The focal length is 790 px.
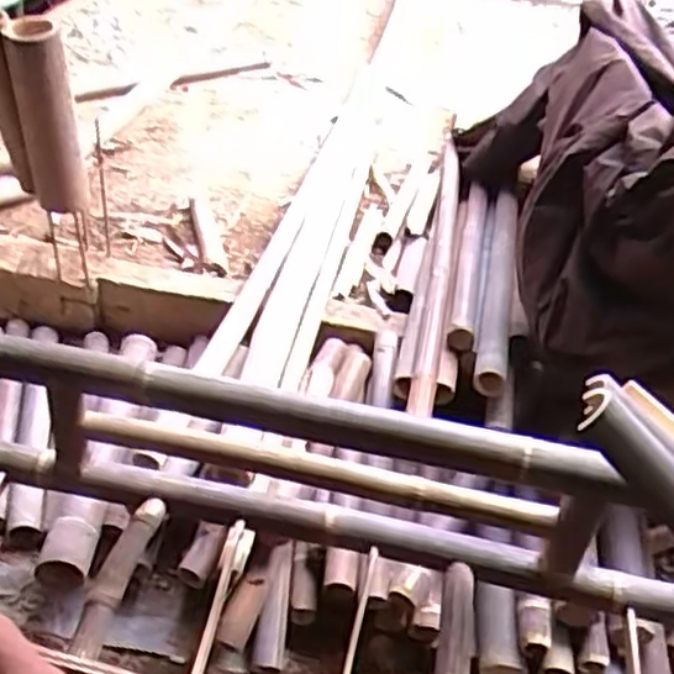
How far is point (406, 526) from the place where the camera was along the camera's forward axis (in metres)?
1.326

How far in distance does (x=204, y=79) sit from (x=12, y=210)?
0.924 m

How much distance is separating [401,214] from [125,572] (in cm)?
139.7

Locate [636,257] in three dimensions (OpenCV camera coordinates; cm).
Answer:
(54.2, -14.4, 143.0)

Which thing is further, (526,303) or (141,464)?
(526,303)

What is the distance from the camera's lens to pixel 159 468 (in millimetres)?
1352

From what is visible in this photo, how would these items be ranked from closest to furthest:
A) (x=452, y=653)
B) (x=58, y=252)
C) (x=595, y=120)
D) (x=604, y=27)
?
1. (x=452, y=653)
2. (x=595, y=120)
3. (x=604, y=27)
4. (x=58, y=252)

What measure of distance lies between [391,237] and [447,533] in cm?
106.5

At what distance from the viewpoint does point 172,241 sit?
2069 mm

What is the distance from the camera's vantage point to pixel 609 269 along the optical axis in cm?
146.4

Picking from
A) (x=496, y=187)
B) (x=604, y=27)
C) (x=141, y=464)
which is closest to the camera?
(x=141, y=464)

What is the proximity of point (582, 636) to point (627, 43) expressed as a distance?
3.849 ft

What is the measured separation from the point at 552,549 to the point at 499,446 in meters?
0.245

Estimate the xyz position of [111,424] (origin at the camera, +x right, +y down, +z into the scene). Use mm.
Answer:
(-357, 138, 1268)

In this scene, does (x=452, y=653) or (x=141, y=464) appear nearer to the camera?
(x=452, y=653)

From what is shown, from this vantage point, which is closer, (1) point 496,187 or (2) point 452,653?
(2) point 452,653

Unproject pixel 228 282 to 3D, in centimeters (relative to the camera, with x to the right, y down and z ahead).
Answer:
(-26.4, -13.5, 194.7)

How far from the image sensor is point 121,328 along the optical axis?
6.318 ft

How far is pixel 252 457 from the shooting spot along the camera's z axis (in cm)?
126.0

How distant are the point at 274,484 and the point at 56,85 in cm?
81.4

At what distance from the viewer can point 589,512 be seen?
3.715 feet

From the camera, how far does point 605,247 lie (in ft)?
4.799

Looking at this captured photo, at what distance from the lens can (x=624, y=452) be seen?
86.9 cm
